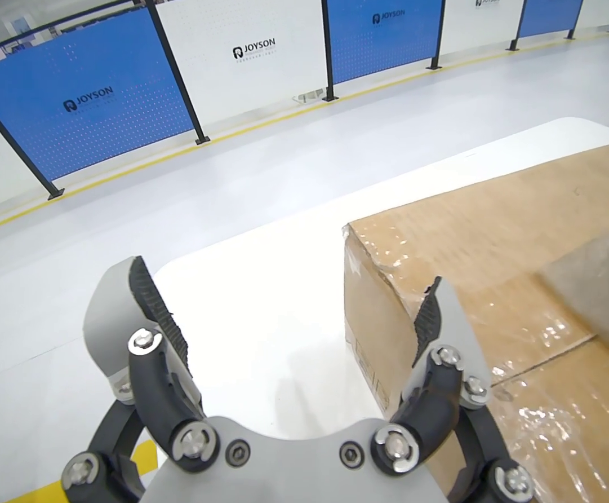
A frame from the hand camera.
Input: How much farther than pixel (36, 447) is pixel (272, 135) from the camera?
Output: approximately 1.68 metres
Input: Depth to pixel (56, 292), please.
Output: approximately 1.35 metres
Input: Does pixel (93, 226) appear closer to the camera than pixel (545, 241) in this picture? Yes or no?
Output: no
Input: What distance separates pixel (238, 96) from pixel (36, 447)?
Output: approximately 2.83 metres
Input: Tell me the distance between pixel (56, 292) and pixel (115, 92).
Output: approximately 1.72 metres
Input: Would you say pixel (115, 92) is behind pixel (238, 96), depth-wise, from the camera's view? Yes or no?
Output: no
